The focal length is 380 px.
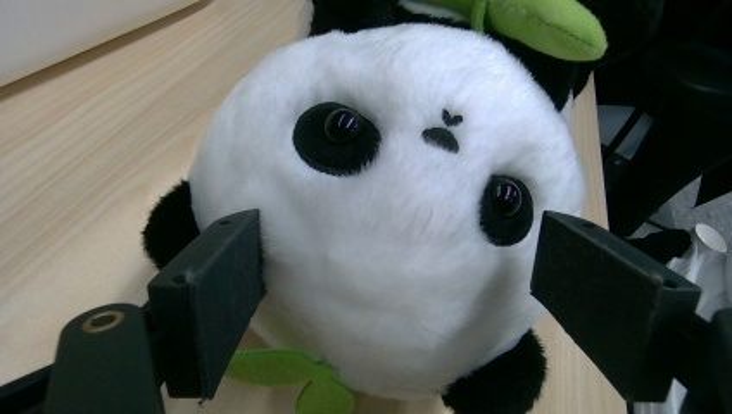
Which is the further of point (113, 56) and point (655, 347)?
point (113, 56)

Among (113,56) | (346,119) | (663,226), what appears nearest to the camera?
(346,119)

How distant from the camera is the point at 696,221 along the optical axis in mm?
1354

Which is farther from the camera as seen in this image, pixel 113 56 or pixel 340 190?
pixel 113 56

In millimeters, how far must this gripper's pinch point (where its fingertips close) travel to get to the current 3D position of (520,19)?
75

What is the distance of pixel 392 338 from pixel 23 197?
0.175 metres

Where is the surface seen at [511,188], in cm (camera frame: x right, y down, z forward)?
(3.6, -0.4, 9.2)

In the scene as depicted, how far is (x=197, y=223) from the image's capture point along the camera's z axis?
0.100m

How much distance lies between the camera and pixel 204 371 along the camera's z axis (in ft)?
0.211

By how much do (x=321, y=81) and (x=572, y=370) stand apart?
0.180 meters

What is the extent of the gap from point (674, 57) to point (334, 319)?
1.434ft

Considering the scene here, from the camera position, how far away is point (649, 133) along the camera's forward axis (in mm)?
408

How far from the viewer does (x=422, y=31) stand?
0.347ft

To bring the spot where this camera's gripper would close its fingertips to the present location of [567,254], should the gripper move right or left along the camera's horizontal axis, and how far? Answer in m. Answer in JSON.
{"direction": "right", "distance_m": 0.034}

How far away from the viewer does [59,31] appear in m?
0.193

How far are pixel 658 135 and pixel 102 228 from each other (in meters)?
0.493

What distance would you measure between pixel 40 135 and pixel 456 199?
20.6 cm

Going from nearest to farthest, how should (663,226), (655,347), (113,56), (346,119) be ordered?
(655,347) → (346,119) → (113,56) → (663,226)

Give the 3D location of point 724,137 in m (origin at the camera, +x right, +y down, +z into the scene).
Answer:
(0.366, -0.071, 0.378)

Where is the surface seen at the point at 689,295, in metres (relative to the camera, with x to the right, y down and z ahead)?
(0.054, 0.015, 0.061)

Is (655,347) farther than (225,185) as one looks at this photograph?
No

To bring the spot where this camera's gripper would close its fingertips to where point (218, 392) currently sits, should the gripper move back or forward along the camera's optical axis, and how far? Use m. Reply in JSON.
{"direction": "forward", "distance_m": 0.029}

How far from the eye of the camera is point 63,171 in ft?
0.576

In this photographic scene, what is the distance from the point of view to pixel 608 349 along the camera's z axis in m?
0.072

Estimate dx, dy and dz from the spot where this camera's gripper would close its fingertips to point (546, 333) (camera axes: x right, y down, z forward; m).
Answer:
(0.082, 0.058, 0.077)

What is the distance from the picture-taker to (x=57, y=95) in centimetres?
19.9

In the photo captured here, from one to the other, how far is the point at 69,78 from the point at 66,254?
114 millimetres
